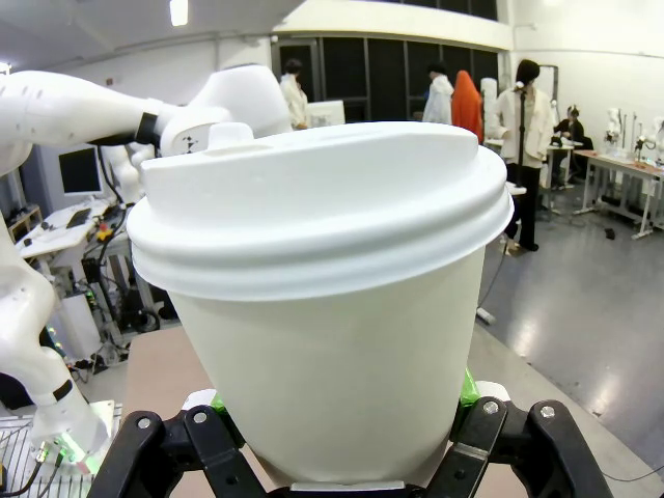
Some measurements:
Q1. Say how far the spot at pixel (65, 54) is from the spot at pixel (108, 270). Give it in feet. Number only.
A1. 13.2

Q2. Say how far the spot at pixel (172, 338) is from the spot at pixel (70, 256). Give it in feet. Number only.
A2. 5.3

Q3. Say how far the spot at pixel (330, 44) is from the spot at pixel (568, 319). Give it in feet. Number only.
A3. 17.9

